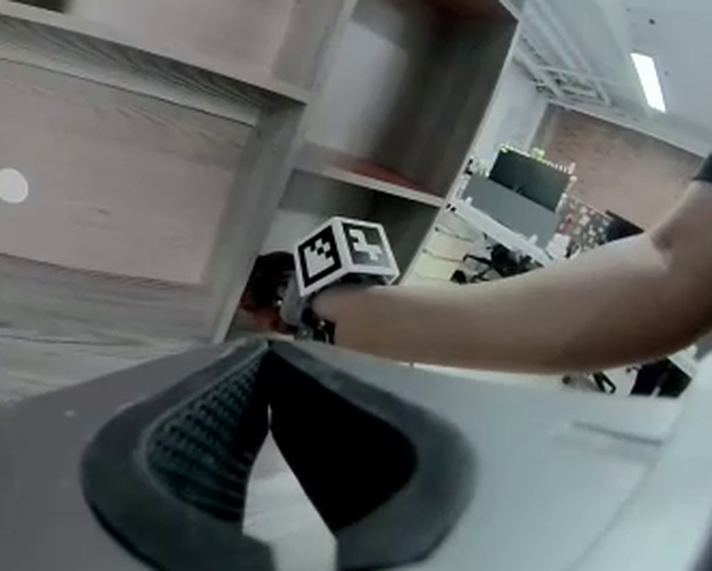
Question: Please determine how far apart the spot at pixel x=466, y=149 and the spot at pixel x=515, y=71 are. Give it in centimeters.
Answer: 484.5

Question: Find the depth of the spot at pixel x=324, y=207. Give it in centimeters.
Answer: 52.5

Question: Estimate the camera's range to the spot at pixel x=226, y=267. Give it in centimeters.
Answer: 40.4

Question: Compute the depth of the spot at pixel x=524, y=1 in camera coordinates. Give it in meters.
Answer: 0.334

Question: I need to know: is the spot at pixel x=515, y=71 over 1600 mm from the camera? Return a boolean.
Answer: true

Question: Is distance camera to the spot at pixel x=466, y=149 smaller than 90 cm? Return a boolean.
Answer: true

